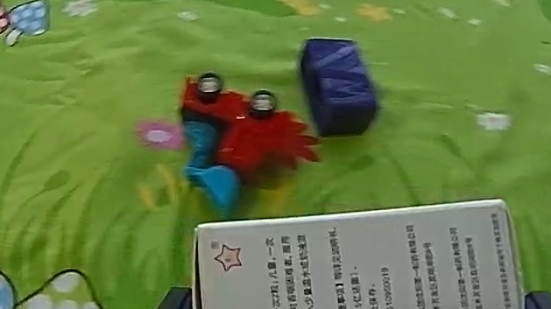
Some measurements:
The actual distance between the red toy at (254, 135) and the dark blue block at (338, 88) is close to 53 mm.
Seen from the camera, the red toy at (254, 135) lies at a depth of 233 mm.
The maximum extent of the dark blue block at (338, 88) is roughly 53 mm.
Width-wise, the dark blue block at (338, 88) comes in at 34 mm.
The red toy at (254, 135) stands 35 mm high.
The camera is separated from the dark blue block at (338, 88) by 264 mm.
